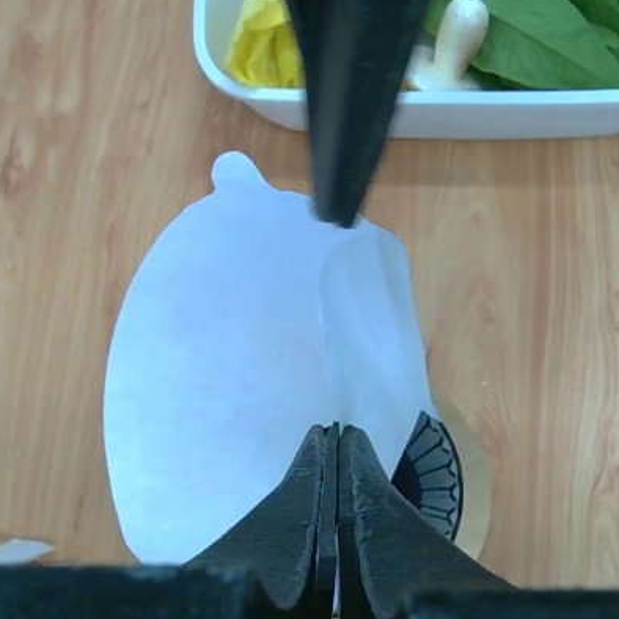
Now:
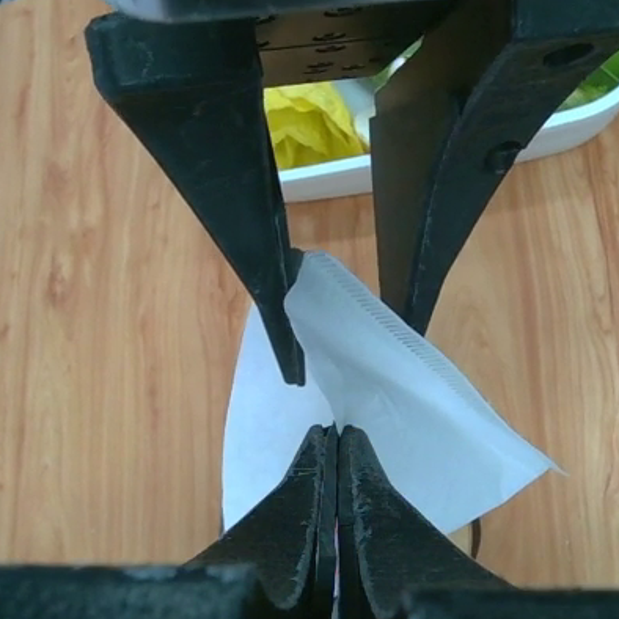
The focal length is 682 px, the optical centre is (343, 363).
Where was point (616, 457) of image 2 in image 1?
[608, 458]
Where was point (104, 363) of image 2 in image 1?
[57, 269]
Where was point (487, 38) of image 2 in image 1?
moved
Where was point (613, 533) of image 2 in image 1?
[594, 534]
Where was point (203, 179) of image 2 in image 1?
moved
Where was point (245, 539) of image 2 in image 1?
on the gripper
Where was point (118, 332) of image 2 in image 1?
[79, 237]
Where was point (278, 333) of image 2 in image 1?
moved
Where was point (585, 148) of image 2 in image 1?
out of view
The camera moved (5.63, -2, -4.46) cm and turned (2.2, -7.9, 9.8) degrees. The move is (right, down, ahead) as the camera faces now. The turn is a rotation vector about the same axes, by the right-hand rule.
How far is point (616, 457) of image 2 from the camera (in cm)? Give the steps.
Same point in image 1: (608, 458)
Lens distortion: small
Without the rotation = (608, 458) rotated by (-2.2, 7.9, -9.8) degrees = (740, 434)
Disparity in x = 740 - 616 = 124 px
Pixels from centre = 740 - 343 = 397 px
Depth = (focal length × move right - pixels from centre × move ahead) / disparity = (682 × 5.63 - 397 × (-4.46)) / 124 = (3839.66 - (-1770.62)) / 124 = 5610.28 / 124 = 45.2 cm
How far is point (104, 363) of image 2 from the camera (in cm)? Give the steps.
Same point in image 1: (57, 269)
Lens distortion: small
Without the rotation = (57, 269) rotated by (-2.2, 7.9, -9.8) degrees = (154, 339)
Disparity in x = 154 - 104 = 50 px
Pixels from centre = 154 - 343 = -189 px
Depth = (focal length × move right - pixels from centre × move ahead) / disparity = (682 × 5.63 - (-189) × (-4.46)) / 50 = (3839.66 - 842.94) / 50 = 2996.72 / 50 = 59.9 cm
